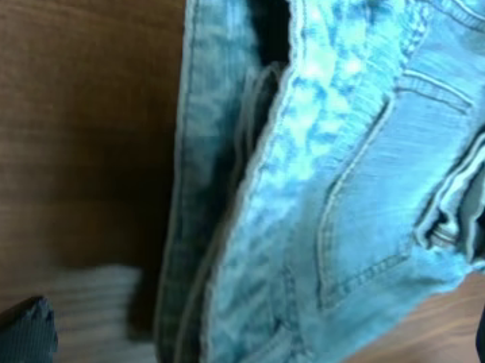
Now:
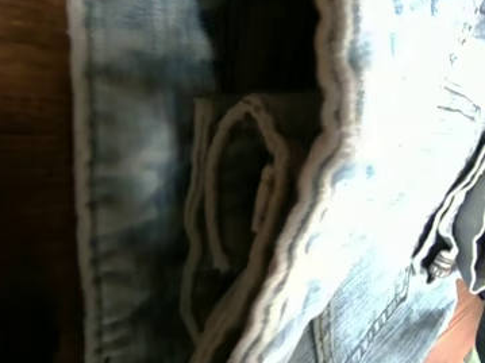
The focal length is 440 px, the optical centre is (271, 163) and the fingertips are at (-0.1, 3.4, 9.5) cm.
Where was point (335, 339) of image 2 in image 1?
[335, 259]
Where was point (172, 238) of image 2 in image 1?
[226, 148]
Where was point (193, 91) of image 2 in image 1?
[246, 62]
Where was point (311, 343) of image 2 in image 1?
[313, 250]
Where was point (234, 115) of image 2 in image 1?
[266, 73]
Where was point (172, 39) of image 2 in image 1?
[236, 31]
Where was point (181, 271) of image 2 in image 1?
[230, 174]
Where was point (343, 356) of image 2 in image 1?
[341, 276]
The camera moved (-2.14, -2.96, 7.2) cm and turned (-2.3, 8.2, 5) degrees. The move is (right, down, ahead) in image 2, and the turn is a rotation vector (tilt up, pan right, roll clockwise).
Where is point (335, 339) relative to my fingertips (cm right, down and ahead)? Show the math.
Match in image 1: (335, 259)
Lens distortion: small
Without the rotation = (335, 259) rotated by (2.3, -8.2, -5) degrees = (279, 237)
Disparity in y = 237 − 339 = -102 px
Pixels from centre = 237 − 163 = 74 px
Depth = (focal length × move down − pixels from centre × move ahead) / disparity = (440 × (-2.96) − 74 × 7.2) / (-102) = (-1302.4 − 532.8) / (-102) = -1835.2 / (-102) = 18.0 cm
Right of the camera = (x − centre x) × depth / focal length = (335 − 271) × 18.0 / 440 = 2.6 cm
Down from the camera = (y − centre y) × depth / focal length = (339 − 163) × 18.0 / 440 = 7.2 cm
From the fingertips = (right, down, depth) − fingertips = (2.6, 7.2, 18.0) − (-0.1, 3.4, 9.5) = (2.7, 3.8, 8.5) cm
Is that point where the fingertips would close? no
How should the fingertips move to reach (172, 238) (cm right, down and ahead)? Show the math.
Match in image 1: (226, 148)
Lens distortion: small
Without the rotation = (226, 148) rotated by (2.3, -8.2, -5) degrees = (159, 137)
Disparity in y = 137 − 238 = -101 px
Pixels from centre = 137 − 163 = -26 px
Depth = (focal length × move down − pixels from centre × move ahead) / disparity = (440 × (-2.96) − (-26) × 7.2) / (-101) = (-1302.4 − (-187.2)) / (-101) = -1115.2 / (-101) = 11.0 cm
Right of the camera = (x − centre x) × depth / focal length = (172 − 271) × 11.0 / 440 = -2.5 cm
Down from the camera = (y − centre y) × depth / focal length = (238 − 163) × 11.0 / 440 = 1.9 cm
From the fingertips = (right, down, depth) − fingertips = (-2.5, 1.9, 11.0) − (-0.1, 3.4, 9.5) = (-2.4, -1.5, 1.5) cm
Is that point where the fingertips would close? no
